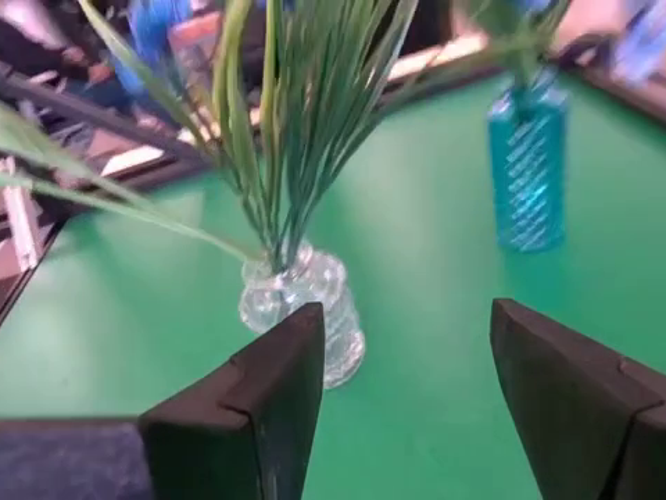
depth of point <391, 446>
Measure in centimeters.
about 27.0 centimeters
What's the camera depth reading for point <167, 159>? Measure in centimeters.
about 68.3 centimeters
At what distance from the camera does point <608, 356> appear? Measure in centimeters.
about 7.2 centimeters
